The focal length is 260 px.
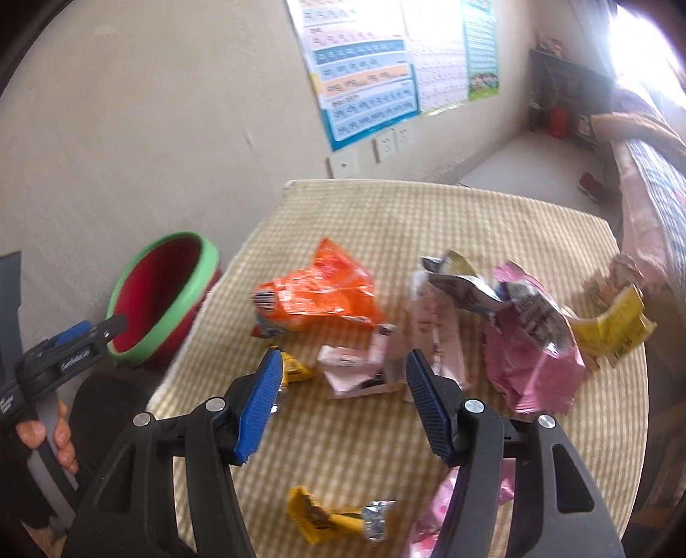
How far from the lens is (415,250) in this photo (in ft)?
0.94

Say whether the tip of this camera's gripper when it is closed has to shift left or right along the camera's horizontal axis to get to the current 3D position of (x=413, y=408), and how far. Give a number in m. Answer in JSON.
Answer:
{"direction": "right", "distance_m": 0.055}

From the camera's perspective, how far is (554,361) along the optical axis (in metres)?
0.13

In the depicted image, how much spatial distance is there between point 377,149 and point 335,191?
0.44 meters

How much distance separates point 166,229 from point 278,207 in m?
0.28

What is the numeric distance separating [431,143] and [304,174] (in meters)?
0.56

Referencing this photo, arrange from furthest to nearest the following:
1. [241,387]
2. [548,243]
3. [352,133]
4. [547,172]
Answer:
1. [547,172]
2. [352,133]
3. [548,243]
4. [241,387]

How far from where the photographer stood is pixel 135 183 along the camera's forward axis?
1.192 ft

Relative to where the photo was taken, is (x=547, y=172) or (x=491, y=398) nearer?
(x=491, y=398)

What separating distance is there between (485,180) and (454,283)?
1207 mm

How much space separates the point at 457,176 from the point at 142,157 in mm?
1218

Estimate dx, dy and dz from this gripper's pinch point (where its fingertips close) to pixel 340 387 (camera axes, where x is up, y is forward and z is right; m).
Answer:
(-0.034, 0.053, -0.003)

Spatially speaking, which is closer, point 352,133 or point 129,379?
point 129,379

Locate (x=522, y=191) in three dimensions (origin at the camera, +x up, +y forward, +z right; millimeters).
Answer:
(475, 998, 864)

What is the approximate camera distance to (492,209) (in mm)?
303

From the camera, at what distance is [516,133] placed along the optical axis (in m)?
1.33

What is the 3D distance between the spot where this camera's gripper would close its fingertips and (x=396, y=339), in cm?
7.8

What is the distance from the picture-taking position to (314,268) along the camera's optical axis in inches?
9.86

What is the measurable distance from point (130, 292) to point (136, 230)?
0.14 m

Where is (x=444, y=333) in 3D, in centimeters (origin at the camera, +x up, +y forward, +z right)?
(-3.2, 18.5, 7.5)

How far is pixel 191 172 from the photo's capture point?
1.426 ft

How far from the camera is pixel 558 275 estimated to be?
0.22 meters

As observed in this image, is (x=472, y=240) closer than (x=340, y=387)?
No

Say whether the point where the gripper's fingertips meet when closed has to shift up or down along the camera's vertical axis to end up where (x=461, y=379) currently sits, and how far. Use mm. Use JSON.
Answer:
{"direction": "down", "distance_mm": 28}

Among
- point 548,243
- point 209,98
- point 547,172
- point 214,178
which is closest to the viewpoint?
point 548,243

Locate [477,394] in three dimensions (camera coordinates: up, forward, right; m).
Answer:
(-0.084, 0.181, 0.108)

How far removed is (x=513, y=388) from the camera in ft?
0.48
